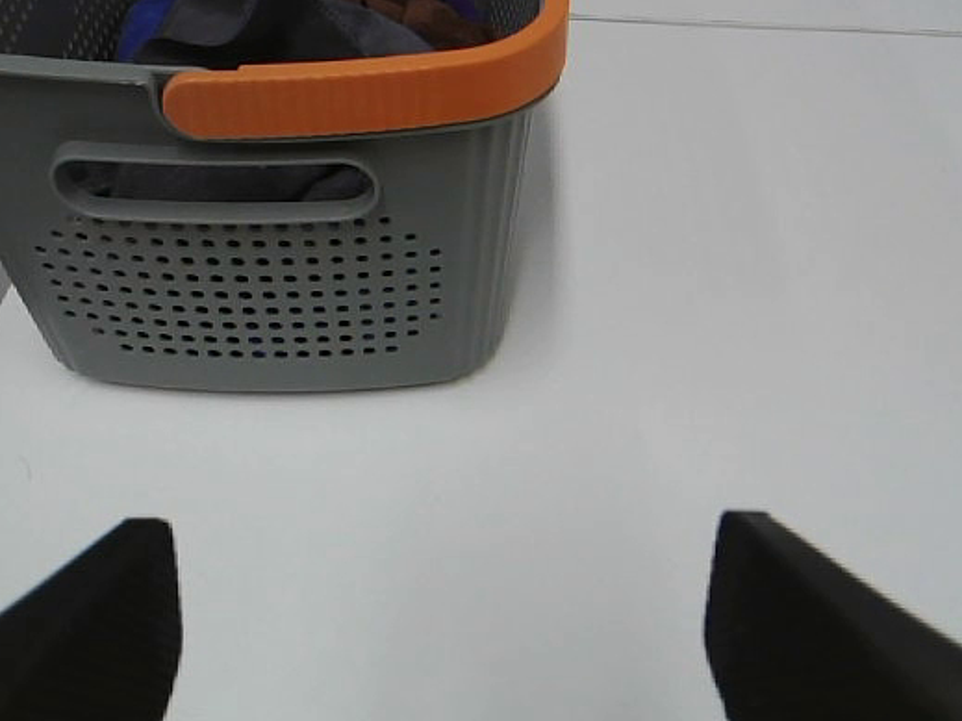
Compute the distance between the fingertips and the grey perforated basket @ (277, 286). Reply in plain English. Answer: Distance from the fingertips to the grey perforated basket @ (277, 286): 28.0 cm.
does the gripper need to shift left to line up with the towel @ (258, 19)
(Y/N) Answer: Y
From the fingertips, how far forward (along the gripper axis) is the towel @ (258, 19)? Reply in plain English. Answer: The gripper's remaining advance to be level with the towel @ (258, 19) is 42.4 cm.
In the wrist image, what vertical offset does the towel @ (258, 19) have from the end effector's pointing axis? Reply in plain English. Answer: To line the gripper up with the towel @ (258, 19) in its own frame, it must move 5.8 cm up.
